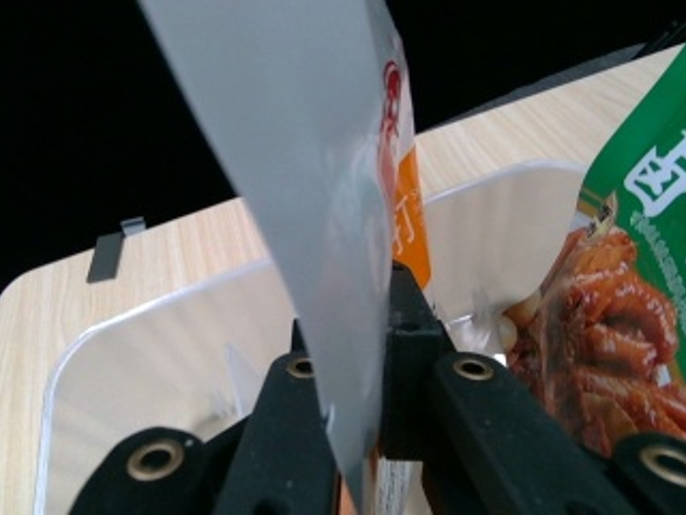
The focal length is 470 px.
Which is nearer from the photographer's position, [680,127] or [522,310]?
[680,127]

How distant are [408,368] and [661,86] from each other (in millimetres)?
154

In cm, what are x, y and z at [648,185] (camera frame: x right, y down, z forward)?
(10.2, -2.4, 16.2)

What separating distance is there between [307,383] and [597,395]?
130mm

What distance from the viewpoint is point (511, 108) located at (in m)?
0.376

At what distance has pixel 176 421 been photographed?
237 millimetres

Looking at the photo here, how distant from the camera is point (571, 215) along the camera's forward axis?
0.729 ft

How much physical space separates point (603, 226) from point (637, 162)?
0.025 m

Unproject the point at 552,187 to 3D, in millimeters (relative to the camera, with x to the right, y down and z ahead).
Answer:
(93, -31, 214)

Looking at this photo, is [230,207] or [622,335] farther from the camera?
[230,207]

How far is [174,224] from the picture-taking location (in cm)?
35.4

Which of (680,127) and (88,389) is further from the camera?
(88,389)

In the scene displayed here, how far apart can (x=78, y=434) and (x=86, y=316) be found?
15.7 cm

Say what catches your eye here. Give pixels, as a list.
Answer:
- orange-and-white snack packet [333, 215]

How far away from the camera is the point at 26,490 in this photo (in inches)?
9.40

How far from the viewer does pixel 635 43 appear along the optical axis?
3.515ft

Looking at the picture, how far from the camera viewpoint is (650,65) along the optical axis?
38.6cm

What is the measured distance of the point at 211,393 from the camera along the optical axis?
23.8cm
